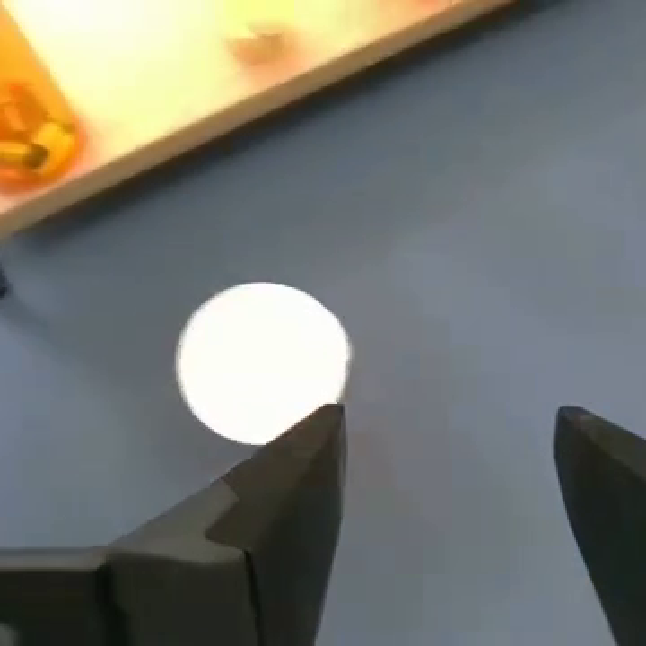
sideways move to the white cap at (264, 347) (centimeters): 5 to the left
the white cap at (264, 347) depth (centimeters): 16
